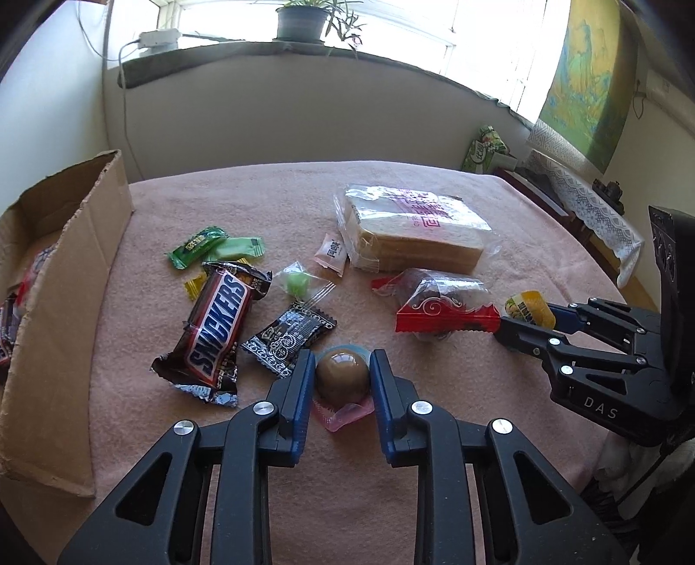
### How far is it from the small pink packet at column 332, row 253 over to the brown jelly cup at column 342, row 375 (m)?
0.096 m.

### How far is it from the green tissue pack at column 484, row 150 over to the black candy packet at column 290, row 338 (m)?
0.996 m.

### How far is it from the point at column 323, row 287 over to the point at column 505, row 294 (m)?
0.150 m.

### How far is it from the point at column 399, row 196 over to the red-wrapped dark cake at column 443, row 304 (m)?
0.117 m.

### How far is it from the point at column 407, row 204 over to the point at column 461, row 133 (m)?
0.855 m.

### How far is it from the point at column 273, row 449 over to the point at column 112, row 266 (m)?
0.182 m.

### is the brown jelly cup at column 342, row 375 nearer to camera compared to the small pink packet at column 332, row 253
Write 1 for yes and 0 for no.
1

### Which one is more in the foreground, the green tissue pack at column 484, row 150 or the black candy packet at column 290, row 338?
The black candy packet.

